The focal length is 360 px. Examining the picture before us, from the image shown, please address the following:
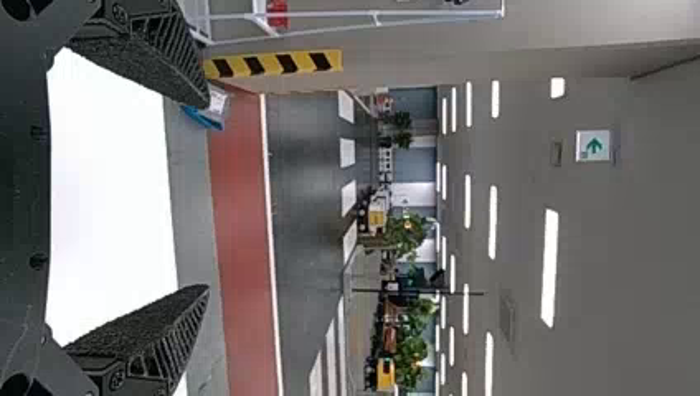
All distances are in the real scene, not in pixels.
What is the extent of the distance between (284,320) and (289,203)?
1174 mm

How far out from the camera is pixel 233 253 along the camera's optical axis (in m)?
2.51

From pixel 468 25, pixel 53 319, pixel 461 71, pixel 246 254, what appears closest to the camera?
pixel 53 319

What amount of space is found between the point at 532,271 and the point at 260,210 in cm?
342.4

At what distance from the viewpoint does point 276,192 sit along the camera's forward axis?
11.053ft

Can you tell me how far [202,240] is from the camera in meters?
2.12

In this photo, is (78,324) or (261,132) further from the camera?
(261,132)

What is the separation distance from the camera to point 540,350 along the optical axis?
4.14 metres

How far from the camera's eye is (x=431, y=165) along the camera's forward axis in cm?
1336.6

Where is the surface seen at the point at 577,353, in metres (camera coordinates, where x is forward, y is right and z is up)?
(3.258, 2.087, -1.451)

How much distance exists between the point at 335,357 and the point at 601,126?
4.85 m

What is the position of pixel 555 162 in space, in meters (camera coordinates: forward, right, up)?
(3.649, 2.108, 0.350)

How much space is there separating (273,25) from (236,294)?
1.77 m

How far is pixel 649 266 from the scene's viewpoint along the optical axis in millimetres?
2303

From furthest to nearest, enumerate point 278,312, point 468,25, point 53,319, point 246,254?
1. point 278,312
2. point 246,254
3. point 468,25
4. point 53,319

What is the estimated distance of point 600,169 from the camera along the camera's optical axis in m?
2.87

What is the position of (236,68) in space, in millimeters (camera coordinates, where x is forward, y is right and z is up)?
(2020, -642, 727)

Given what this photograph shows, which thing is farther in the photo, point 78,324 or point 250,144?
point 250,144

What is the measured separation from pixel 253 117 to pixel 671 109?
2803 millimetres

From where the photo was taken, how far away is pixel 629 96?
8.150 ft

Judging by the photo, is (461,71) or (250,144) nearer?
(461,71)

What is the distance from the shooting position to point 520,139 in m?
4.79

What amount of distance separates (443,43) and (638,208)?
1817mm
